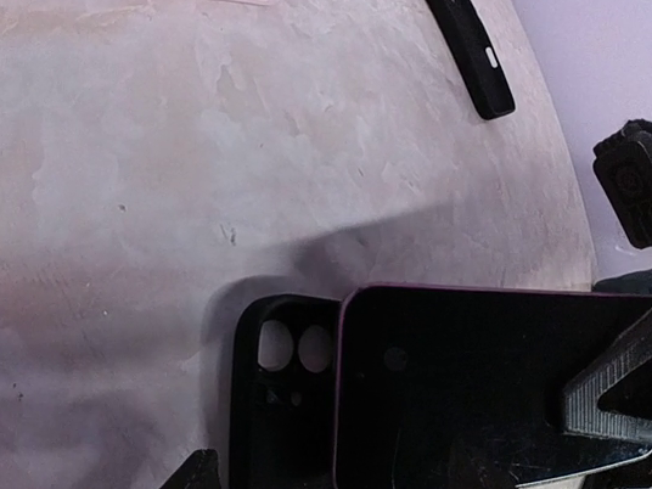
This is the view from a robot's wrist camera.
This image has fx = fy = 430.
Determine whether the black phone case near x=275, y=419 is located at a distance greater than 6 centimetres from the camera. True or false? true
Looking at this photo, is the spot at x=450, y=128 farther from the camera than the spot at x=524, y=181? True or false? false
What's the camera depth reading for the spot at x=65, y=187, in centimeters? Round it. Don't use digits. ten centimetres
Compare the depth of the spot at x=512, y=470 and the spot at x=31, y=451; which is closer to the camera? the spot at x=31, y=451
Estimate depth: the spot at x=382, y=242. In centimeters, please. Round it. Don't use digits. nineteen centimetres
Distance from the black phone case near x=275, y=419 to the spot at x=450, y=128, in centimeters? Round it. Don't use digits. twenty-one centimetres
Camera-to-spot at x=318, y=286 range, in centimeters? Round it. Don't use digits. fifteen centimetres
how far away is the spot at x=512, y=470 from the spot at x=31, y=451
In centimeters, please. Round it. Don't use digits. fourteen centimetres
